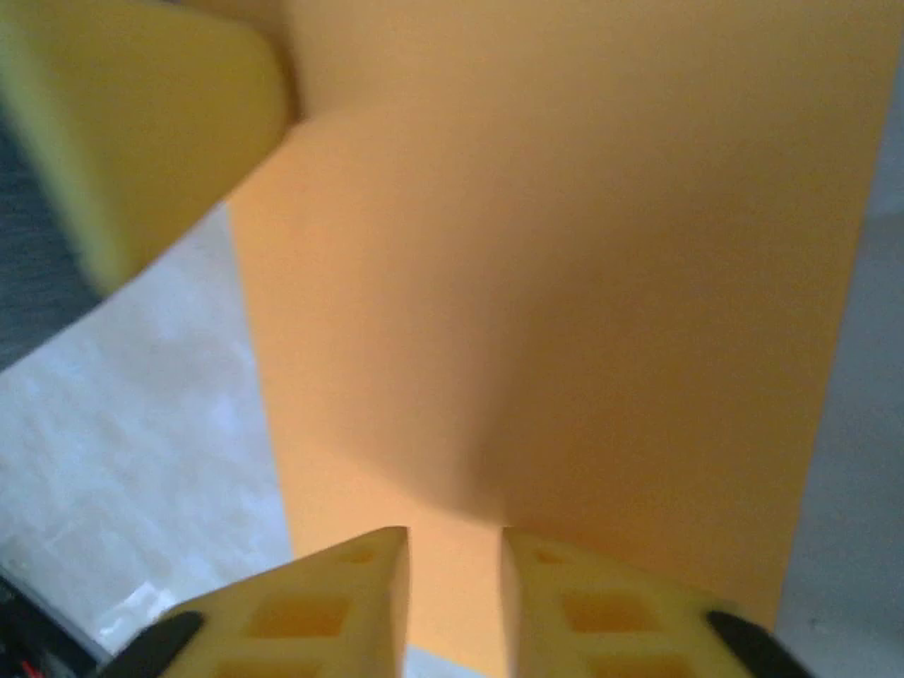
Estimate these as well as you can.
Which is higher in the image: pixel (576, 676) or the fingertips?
the fingertips
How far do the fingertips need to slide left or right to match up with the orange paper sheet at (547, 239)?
right by 0.5 in
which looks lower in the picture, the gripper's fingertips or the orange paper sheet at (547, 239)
the gripper's fingertips
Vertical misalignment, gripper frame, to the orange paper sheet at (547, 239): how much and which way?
up by 2.1 in
